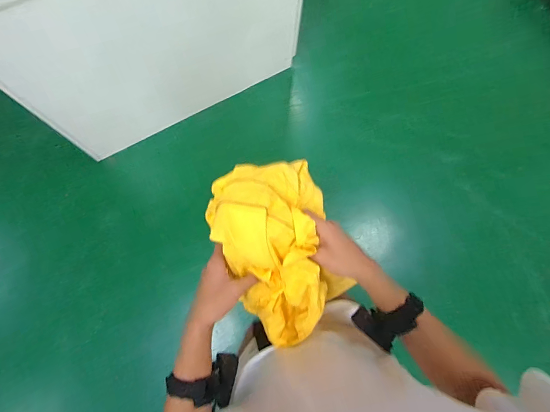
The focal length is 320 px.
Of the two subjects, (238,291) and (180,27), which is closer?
(238,291)

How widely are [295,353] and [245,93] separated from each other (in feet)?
6.119

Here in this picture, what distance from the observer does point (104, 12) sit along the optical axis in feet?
4.625

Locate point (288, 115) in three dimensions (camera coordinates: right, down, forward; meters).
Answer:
(0.088, -0.606, 2.157)

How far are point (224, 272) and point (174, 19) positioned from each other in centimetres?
156.7

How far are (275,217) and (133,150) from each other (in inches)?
64.19

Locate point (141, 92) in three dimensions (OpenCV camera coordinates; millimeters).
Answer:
(-730, -620, 1759)

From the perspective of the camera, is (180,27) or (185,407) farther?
(180,27)

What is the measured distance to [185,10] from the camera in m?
1.587

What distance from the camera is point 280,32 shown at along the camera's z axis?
70.16 inches

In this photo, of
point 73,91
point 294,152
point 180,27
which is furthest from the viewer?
point 294,152

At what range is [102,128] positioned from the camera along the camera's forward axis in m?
1.679

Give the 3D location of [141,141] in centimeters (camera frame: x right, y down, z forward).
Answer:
(-78.3, -38.0, 189.3)

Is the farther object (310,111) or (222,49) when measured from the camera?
(310,111)

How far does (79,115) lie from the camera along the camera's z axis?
156.0cm

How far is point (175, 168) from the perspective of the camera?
80.57 inches

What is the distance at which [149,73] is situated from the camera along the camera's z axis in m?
1.733

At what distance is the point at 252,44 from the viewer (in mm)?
1830

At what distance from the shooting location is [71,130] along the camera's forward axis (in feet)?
5.055

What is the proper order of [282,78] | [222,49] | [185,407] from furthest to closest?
[282,78] > [222,49] > [185,407]

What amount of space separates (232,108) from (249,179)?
5.582 feet

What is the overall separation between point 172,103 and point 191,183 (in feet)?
1.679

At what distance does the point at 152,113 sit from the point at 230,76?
1.678 feet
